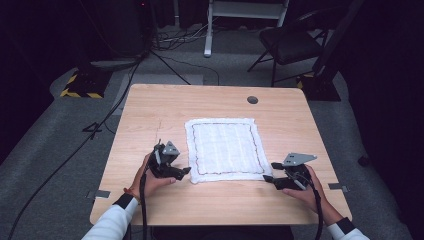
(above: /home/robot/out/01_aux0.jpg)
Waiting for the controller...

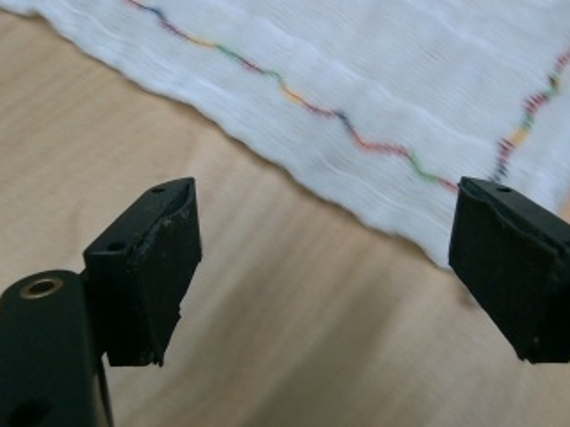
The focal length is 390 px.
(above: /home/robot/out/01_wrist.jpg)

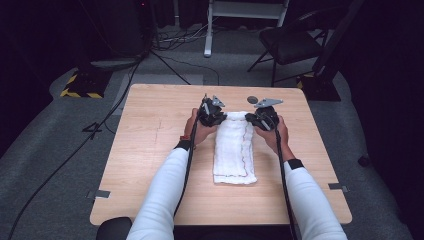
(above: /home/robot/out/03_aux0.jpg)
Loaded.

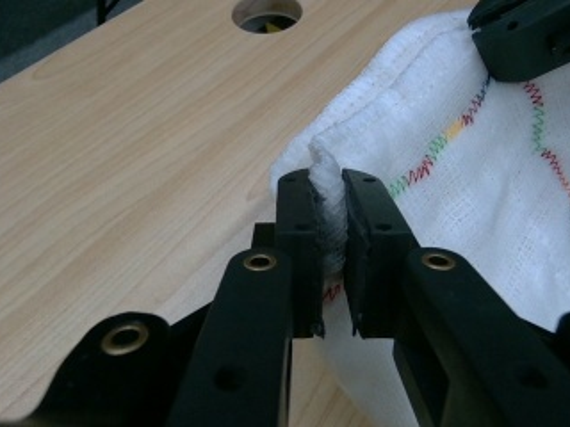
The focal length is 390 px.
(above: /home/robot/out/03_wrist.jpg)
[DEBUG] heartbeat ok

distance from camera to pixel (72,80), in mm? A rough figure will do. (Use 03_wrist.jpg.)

246

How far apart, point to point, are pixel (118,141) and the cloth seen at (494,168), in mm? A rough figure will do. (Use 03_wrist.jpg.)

187

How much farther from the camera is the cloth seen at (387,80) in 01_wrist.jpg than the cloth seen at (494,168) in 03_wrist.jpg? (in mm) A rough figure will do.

36

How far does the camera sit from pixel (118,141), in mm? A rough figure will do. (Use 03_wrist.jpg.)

217

